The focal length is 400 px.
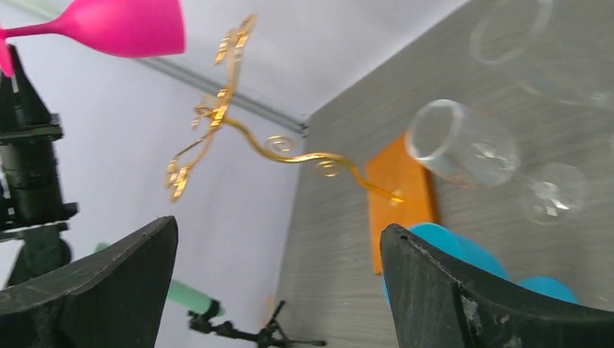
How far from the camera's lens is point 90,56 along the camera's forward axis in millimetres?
883

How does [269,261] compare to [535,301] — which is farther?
[269,261]

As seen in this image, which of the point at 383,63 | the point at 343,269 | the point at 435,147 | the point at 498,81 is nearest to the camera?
the point at 435,147

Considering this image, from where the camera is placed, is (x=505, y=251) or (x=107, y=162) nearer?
(x=505, y=251)

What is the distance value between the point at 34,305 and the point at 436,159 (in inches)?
12.61

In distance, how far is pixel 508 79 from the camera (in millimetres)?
539

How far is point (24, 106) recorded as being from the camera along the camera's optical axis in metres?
0.40

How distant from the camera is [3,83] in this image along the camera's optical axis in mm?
382

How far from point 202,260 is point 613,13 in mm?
818

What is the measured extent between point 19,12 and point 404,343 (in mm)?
1032

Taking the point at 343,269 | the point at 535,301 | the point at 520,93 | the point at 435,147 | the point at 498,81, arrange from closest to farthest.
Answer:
the point at 535,301
the point at 435,147
the point at 520,93
the point at 498,81
the point at 343,269

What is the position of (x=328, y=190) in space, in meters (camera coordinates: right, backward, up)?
(0.043, -0.846, -0.036)

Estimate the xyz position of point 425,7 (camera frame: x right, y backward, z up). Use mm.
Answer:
(208, -723, 294)

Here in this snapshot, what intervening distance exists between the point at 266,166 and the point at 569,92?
2.378 feet

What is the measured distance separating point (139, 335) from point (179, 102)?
93.2cm

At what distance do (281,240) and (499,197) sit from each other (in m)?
0.62

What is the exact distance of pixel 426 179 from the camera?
1.902ft

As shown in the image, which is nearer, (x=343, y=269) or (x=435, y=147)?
(x=435, y=147)

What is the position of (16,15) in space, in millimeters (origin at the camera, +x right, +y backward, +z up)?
(-620, -817, 339)

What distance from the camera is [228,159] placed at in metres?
1.01

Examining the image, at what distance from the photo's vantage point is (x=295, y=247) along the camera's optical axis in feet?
2.90

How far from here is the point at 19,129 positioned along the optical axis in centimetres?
40.6

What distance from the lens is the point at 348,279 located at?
68.0cm
